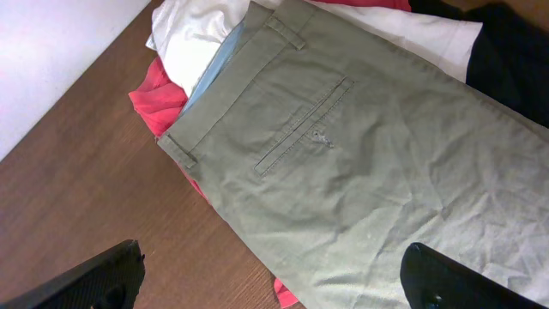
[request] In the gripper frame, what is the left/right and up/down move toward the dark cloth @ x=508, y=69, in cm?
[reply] right 22.9 centimeters and up 3.4 centimeters
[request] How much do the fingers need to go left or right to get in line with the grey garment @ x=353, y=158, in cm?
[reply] right 7.7 centimeters
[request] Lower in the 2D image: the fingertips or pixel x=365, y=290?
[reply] pixel x=365, y=290
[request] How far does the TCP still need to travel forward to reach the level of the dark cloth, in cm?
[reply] 20.8 centimeters
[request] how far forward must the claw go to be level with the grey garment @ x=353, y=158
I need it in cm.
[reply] 16.9 centimeters
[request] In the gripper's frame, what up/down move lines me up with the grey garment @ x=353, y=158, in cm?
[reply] down 4.4 centimeters
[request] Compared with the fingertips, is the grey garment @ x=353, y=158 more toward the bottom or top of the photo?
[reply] top
